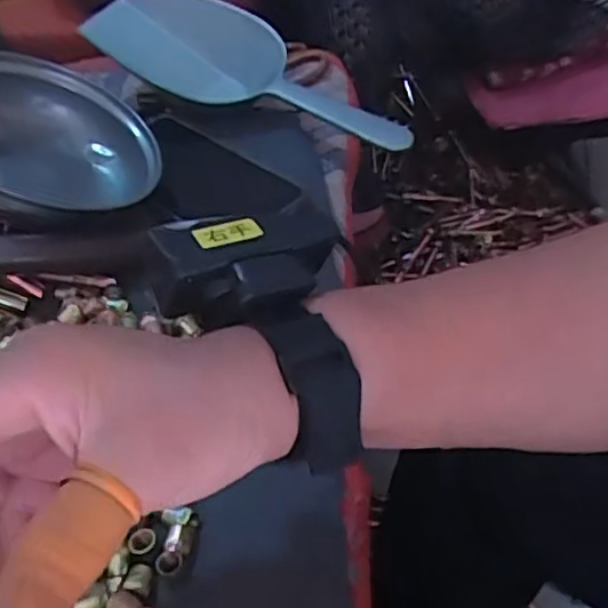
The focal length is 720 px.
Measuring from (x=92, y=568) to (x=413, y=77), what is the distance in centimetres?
109.5

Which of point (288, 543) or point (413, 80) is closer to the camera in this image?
point (288, 543)

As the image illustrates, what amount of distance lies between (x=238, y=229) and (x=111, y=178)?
0.276 m

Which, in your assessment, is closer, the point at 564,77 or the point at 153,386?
the point at 153,386

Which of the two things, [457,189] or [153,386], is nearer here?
[153,386]

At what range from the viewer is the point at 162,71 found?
66.8 cm

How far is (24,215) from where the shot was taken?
429mm

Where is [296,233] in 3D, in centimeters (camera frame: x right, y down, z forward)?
(-0.3, -2.7, 28.2)

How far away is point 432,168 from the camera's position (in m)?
1.163

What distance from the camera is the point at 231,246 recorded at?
26.2 cm

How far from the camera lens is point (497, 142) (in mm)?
1126

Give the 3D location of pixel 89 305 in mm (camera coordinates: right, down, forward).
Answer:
(-123, 1, 419)

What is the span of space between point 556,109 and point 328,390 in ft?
3.255

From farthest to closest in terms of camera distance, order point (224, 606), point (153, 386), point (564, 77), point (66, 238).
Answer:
point (564, 77), point (66, 238), point (224, 606), point (153, 386)

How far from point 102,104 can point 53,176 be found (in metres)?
0.063

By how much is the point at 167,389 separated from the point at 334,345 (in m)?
0.063

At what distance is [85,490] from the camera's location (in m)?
0.196

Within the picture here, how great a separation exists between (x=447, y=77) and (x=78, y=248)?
753 mm

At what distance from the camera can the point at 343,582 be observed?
1.051ft

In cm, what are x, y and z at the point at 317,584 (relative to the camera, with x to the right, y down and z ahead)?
(0.6, 12.3, 31.4)

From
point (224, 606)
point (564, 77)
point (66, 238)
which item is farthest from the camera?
point (564, 77)

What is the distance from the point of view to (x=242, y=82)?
629mm

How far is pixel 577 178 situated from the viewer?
1.222 meters
